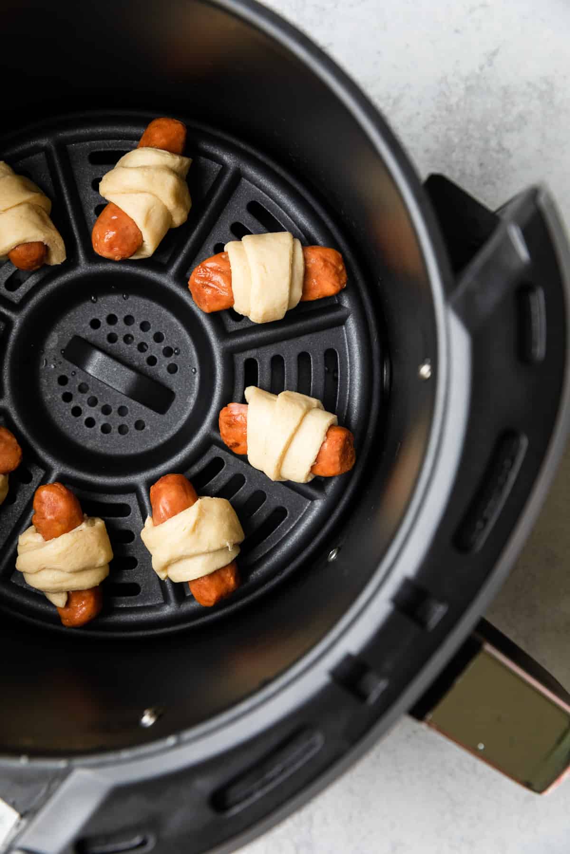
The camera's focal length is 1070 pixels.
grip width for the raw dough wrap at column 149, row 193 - 0.029 m
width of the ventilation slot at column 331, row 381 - 0.005 m
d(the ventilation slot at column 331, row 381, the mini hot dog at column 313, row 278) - 0.040 m
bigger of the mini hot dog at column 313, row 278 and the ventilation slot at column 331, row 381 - the mini hot dog
